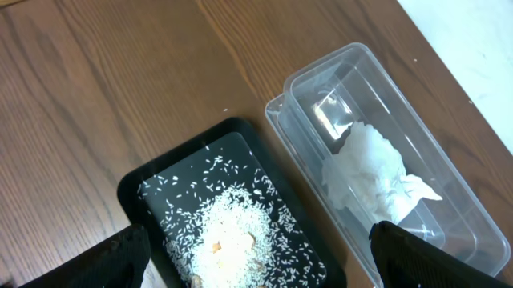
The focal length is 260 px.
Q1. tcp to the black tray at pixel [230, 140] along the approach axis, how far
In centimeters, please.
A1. 28.0 centimeters

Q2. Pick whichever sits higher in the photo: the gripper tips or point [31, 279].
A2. the gripper tips

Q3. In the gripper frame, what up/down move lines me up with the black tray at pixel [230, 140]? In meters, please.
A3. 0.093 meters down

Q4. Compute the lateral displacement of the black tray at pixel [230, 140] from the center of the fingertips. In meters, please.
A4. 0.041 meters to the left

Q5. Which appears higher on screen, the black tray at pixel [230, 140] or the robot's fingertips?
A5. the black tray at pixel [230, 140]

